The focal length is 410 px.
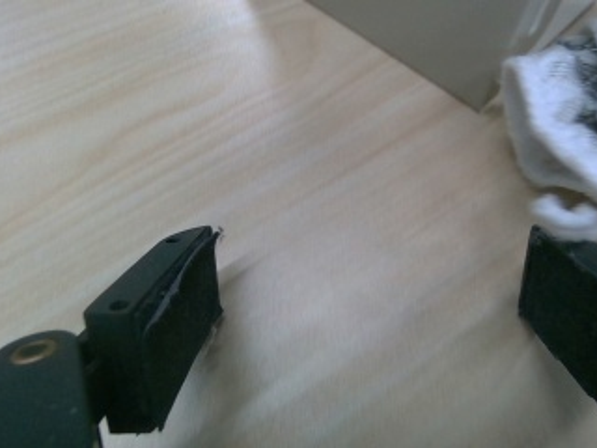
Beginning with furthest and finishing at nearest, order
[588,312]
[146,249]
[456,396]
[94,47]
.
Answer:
[94,47], [146,249], [456,396], [588,312]

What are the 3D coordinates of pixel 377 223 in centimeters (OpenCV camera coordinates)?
(2.3, 0.0, 11.5)

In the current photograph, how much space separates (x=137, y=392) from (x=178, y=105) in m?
0.100

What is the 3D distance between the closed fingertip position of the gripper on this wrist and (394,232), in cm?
1.1

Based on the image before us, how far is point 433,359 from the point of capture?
0.319 feet

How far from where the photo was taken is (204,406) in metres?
0.097

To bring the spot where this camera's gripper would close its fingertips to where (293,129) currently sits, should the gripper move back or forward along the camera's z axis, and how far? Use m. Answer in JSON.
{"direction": "forward", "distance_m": 0.019}

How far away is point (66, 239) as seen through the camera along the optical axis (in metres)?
0.119

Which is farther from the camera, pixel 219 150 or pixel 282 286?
pixel 219 150

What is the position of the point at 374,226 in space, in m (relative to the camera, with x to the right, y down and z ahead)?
(0.022, 0.001, 0.114)

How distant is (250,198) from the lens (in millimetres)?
121

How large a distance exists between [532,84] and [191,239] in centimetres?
9.9

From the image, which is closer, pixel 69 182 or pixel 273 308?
pixel 273 308

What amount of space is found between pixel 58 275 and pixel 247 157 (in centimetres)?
6.1

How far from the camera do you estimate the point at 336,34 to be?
0.492 ft

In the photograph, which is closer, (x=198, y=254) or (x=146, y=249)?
(x=198, y=254)

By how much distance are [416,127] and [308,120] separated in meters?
0.035

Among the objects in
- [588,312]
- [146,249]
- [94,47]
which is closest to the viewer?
[588,312]

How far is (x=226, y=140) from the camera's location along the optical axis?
0.131m

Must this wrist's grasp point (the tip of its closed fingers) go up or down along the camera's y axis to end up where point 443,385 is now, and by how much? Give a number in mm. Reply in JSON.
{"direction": "down", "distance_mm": 31}

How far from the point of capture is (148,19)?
0.159 m

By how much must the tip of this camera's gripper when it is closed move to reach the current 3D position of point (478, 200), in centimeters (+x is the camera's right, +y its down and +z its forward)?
(3.5, -1.4, 0.3)

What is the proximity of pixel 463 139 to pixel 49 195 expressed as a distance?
128 millimetres

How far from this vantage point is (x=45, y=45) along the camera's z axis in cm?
15.5

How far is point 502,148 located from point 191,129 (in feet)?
0.327

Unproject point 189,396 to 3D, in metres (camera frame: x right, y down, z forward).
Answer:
(-0.026, 0.041, 0.098)

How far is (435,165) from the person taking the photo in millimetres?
122
